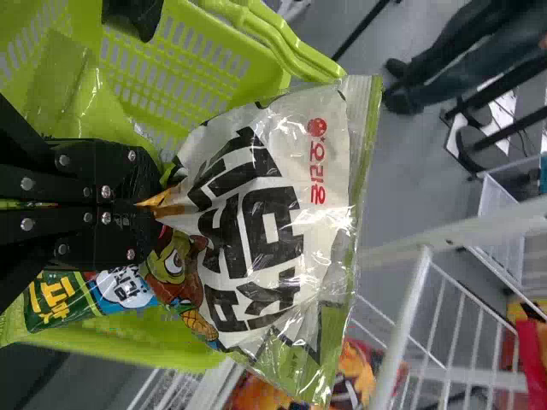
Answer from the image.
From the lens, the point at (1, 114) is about 8.8 cm away.
